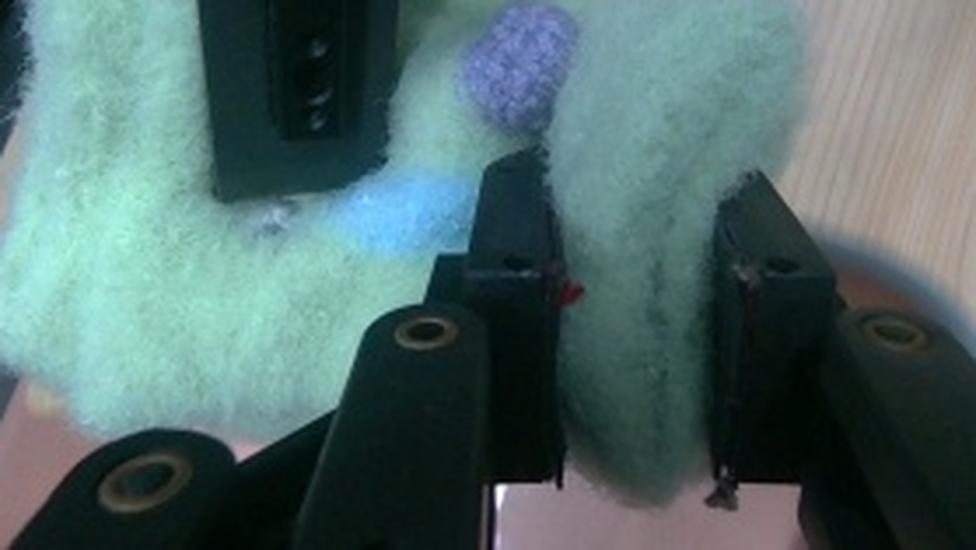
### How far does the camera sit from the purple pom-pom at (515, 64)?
Somewhere near 93 millimeters.

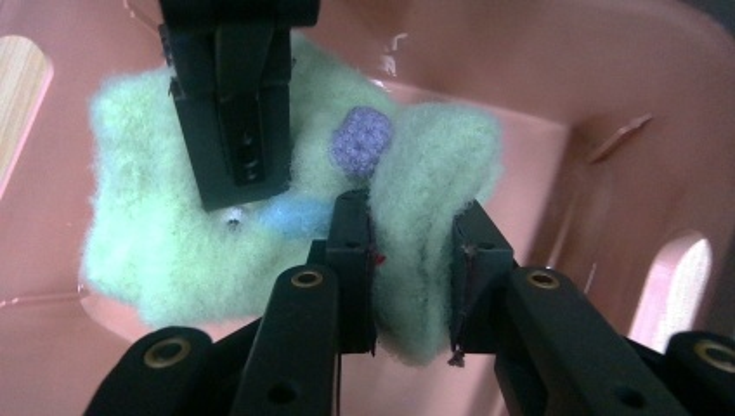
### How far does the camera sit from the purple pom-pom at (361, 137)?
Somewhere near 97 millimeters.

